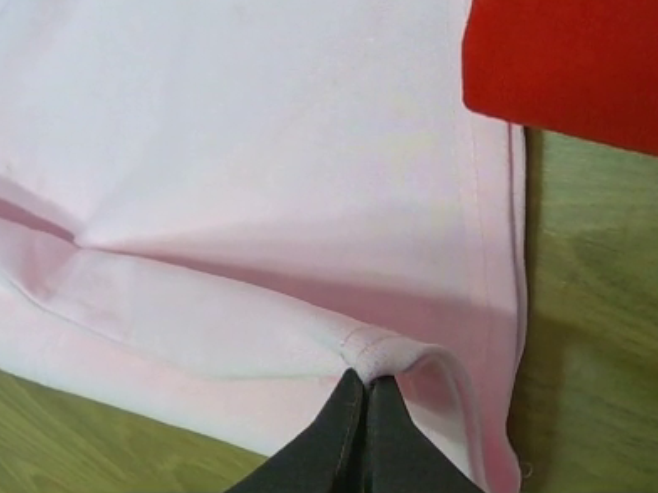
How far back from the lens is the surface at (12, 213)? Use a full sentence.
Answer:
The picture puts the surface at (12, 213) at a depth of 33.3 cm.
How far back from the lens is the surface at (314, 384)? Use a full sentence.
Answer:
The picture puts the surface at (314, 384) at a depth of 21.7 cm.
How far back from the lens is the surface at (623, 379)? Use a full sentence.
Answer:
The picture puts the surface at (623, 379) at a depth of 15.6 cm.
How far back from the lens is the surface at (336, 456)? Use a full sentence.
Answer:
The picture puts the surface at (336, 456) at a depth of 9.3 cm.
